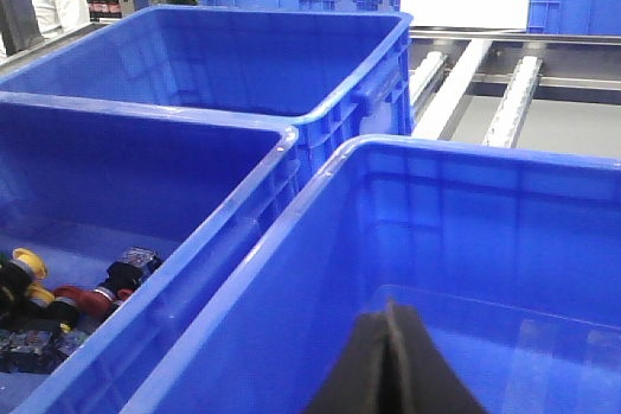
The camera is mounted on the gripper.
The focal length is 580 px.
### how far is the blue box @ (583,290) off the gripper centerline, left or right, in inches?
6.6 inches right

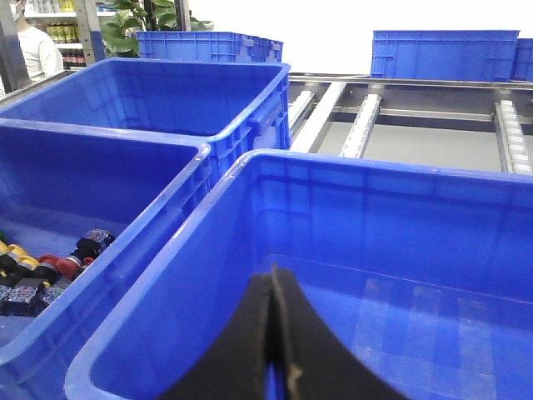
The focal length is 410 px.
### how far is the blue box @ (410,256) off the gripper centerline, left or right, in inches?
6.6 inches right

